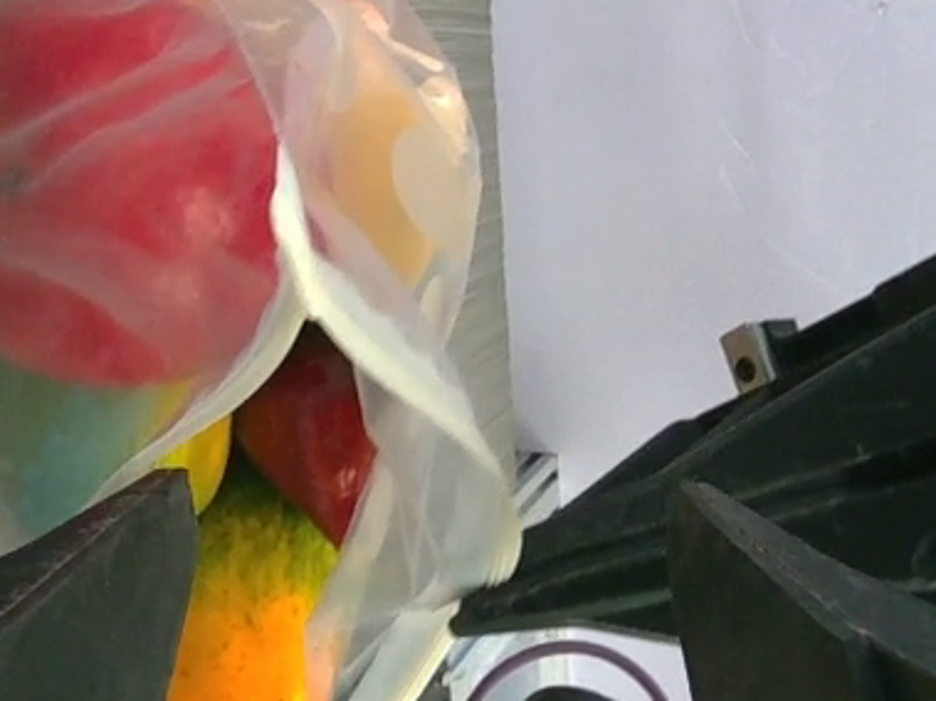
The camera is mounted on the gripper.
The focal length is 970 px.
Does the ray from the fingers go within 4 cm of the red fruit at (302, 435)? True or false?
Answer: false
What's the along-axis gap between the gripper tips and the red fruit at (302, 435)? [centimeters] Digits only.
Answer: 6.7
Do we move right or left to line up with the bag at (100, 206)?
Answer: left
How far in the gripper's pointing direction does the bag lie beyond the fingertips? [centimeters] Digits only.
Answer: 5.6
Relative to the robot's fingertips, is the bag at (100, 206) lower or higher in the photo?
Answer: higher
